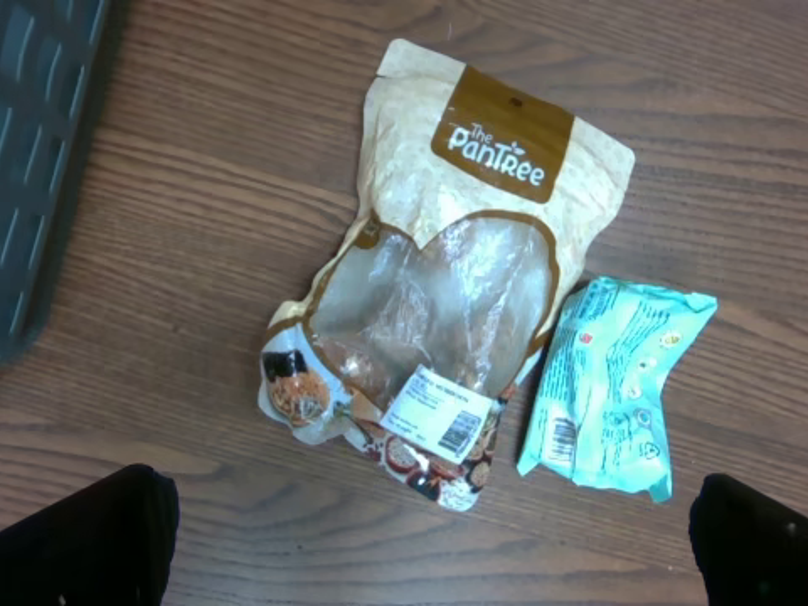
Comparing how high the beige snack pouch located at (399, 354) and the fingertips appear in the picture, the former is higher.
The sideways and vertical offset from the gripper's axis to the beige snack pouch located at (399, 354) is 1.4 cm left and 7.1 cm down.
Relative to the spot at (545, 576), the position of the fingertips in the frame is higher.
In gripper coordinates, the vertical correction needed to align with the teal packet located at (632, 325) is 6.3 cm down.
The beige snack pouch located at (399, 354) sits 17.9 cm from the gripper's fingertips.
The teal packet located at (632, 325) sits 21.9 cm from the gripper's fingertips.
